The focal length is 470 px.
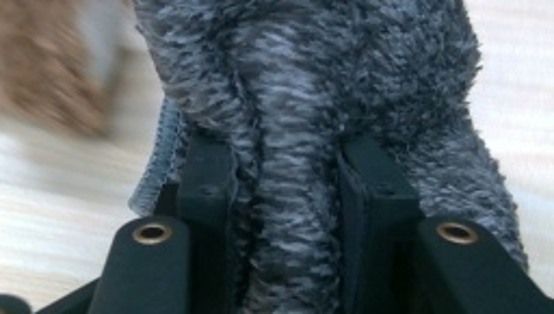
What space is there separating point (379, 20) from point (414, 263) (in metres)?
0.049

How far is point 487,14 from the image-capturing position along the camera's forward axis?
0.696 feet

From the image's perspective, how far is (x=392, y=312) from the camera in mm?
83

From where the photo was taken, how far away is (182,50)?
8.3 cm

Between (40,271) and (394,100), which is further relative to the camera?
(40,271)

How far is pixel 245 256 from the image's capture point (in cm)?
8.7

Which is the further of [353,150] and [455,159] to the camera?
[455,159]

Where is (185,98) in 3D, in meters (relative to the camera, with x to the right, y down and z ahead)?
(-0.017, -0.011, 0.087)

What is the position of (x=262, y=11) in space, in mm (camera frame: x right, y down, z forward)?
(-3, -27, 86)

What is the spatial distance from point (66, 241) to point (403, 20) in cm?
13.1

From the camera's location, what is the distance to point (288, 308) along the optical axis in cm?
8.5

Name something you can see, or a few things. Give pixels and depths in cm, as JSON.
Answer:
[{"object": "grey cloth", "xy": [319, 63], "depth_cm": 8.9}]

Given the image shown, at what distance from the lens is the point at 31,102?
0.542 ft

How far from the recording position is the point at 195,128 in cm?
9.3

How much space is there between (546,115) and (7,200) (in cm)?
20.7

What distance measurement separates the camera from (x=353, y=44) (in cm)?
9.4

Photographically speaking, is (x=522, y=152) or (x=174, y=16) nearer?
(x=174, y=16)

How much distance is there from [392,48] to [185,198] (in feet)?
0.176
